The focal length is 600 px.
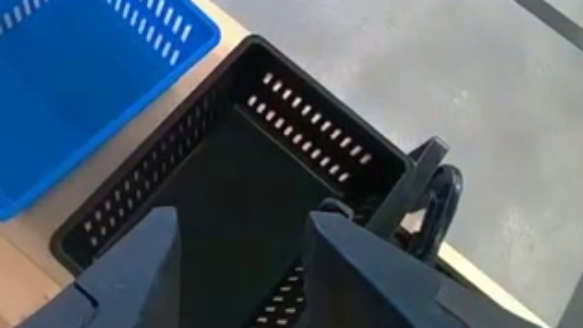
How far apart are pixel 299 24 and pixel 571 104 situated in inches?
30.94

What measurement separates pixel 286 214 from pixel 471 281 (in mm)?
240

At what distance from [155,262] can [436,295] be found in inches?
1.38

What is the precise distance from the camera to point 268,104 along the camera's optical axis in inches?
13.63

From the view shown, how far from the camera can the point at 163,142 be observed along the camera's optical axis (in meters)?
0.295

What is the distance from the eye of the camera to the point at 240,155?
0.355 m

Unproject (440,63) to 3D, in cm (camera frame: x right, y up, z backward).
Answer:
(39.2, 27.4, -169.7)

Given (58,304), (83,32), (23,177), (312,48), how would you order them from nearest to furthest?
(58,304) < (23,177) < (83,32) < (312,48)

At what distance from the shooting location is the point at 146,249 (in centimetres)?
8.4

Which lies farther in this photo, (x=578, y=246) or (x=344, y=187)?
(x=578, y=246)

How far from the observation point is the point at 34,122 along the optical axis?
324mm

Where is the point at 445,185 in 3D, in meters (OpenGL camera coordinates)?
(0.116, -0.016, -0.492)

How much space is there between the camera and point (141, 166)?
0.288 meters

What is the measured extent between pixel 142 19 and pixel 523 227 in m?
1.422

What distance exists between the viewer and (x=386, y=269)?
84mm

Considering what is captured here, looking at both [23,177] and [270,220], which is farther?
[270,220]

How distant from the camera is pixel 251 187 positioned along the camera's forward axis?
0.353 metres

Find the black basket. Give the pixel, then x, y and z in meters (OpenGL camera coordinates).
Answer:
(231, 210), at (-0.035, -0.027, -0.346)
